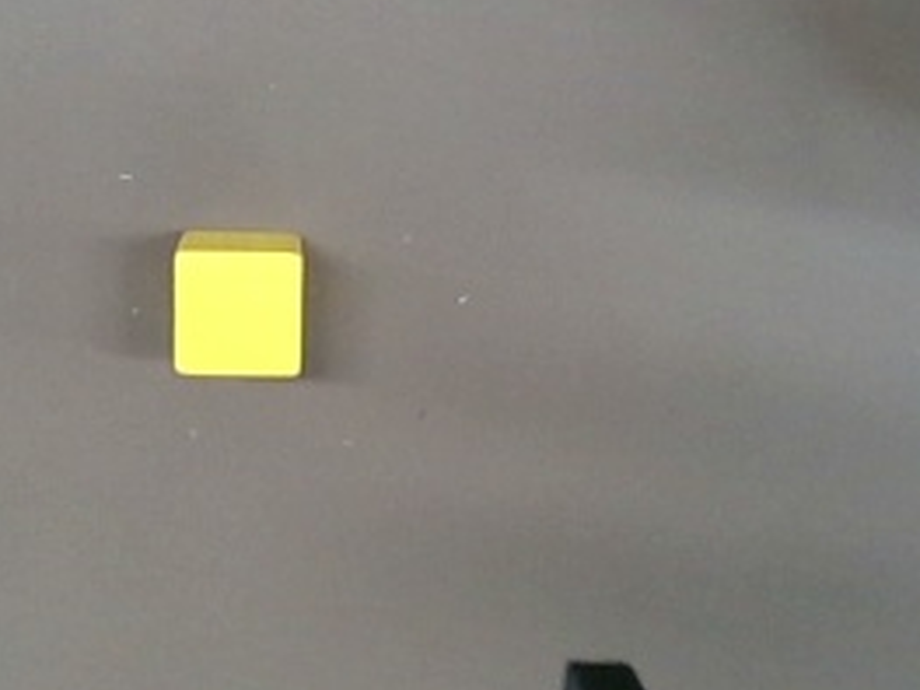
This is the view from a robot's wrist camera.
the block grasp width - 49 millimetres
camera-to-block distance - 524 millimetres
